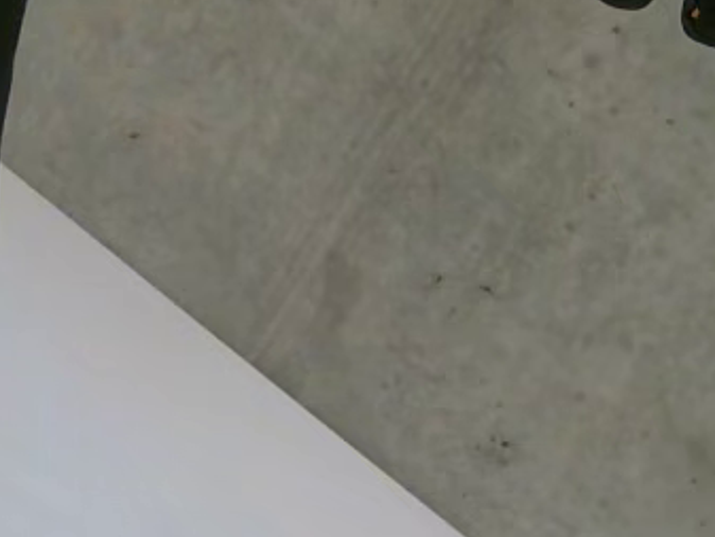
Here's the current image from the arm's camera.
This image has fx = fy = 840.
[request] The surface at (431, 400) to the surface at (372, 315), how far? Answer in inches.
[reply] ~3.2 inches
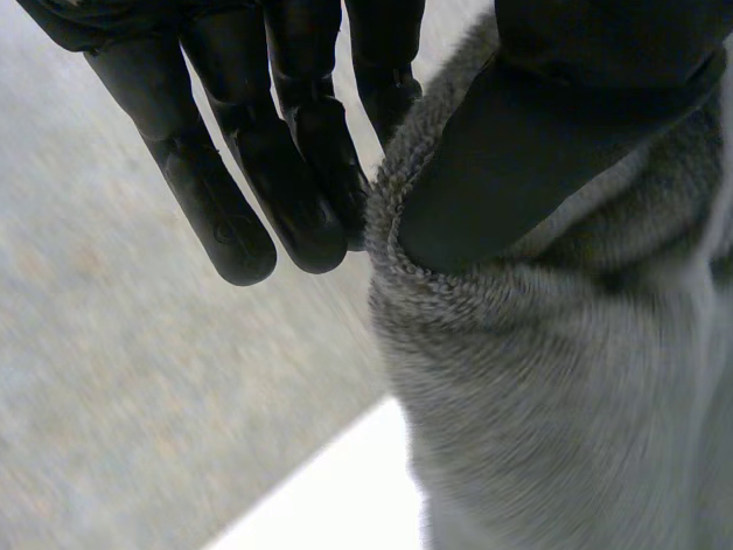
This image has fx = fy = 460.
[request] The surface at (267, 479) to the surface at (72, 501), how far? Answer in inches.
[reply] ~9.7 inches
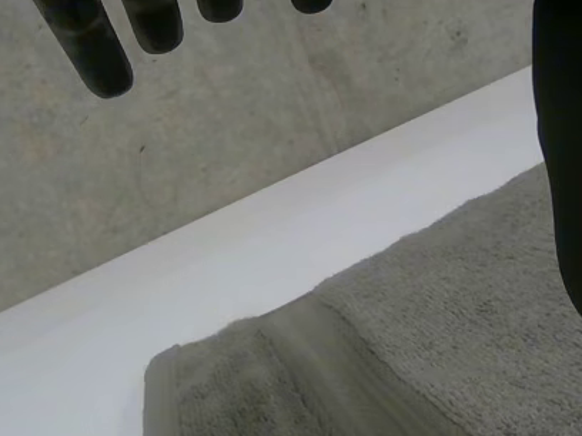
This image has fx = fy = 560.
[request] The surface at (42, 188) to the surface at (465, 164), how far? Answer in inches.
[reply] ~17.5 inches
